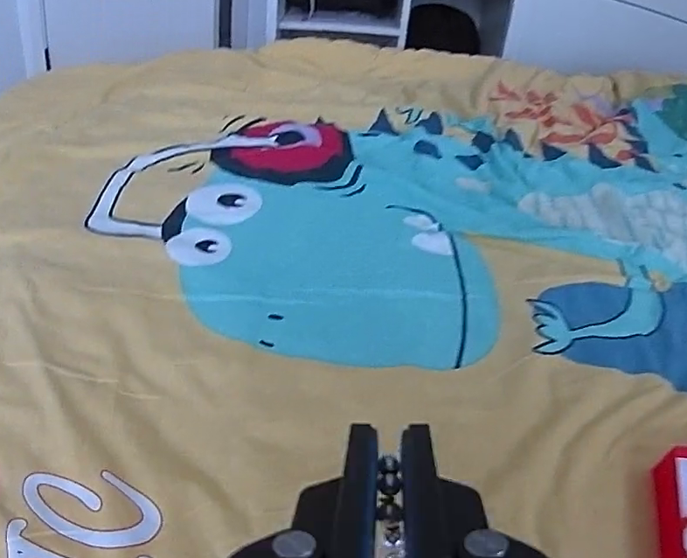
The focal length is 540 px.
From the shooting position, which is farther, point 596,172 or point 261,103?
point 261,103

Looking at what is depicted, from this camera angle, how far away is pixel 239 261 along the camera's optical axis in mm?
545

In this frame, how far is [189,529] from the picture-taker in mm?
333

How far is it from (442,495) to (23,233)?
0.626 m

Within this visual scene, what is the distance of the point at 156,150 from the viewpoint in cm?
72.2

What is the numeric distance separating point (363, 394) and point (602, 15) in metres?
1.409

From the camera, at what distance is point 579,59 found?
1.377 metres

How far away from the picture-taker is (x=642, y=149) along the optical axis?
0.842m

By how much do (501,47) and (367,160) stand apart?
976mm

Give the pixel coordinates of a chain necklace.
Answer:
(390, 550)

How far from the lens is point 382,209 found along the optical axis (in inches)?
24.81

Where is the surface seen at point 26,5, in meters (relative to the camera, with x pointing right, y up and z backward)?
(-1.335, 1.130, -1.732)

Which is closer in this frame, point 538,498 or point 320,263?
point 538,498

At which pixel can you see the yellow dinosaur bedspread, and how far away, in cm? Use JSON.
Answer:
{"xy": [49, 340], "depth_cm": 43.7}

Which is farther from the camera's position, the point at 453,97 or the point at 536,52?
the point at 536,52

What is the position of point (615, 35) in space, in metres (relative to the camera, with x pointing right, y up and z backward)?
(0.783, 0.730, -1.318)

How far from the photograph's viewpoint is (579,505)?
35.6cm

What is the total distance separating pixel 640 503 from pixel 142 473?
0.385 m

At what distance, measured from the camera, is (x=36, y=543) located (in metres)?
0.299
